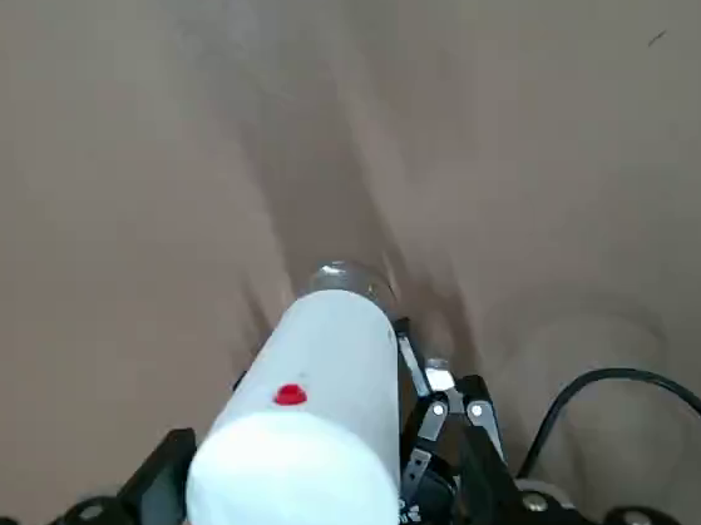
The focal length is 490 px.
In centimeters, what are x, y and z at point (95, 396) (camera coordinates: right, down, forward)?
(-16.8, 8.9, 32.1)

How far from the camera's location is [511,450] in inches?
12.63

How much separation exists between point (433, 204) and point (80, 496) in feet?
1.029

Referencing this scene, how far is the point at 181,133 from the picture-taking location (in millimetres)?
280

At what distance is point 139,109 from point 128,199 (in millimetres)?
53

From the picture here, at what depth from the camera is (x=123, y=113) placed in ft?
0.913

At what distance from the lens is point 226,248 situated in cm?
29.5

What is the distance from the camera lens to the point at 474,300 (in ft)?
0.974

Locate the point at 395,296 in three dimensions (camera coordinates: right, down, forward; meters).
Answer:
(0.028, 0.021, 0.298)

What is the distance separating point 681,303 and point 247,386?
0.911ft

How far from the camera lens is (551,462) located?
0.322 m

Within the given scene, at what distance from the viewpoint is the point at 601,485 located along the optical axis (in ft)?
1.065

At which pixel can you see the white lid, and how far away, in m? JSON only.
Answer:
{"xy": [320, 424], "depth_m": 0.121}

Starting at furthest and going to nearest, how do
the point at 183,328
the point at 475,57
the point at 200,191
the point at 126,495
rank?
1. the point at 183,328
2. the point at 200,191
3. the point at 475,57
4. the point at 126,495

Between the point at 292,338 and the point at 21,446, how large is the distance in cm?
27.4

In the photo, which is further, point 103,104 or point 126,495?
point 103,104

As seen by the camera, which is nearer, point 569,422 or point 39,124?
point 39,124

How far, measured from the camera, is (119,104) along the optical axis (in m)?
0.277
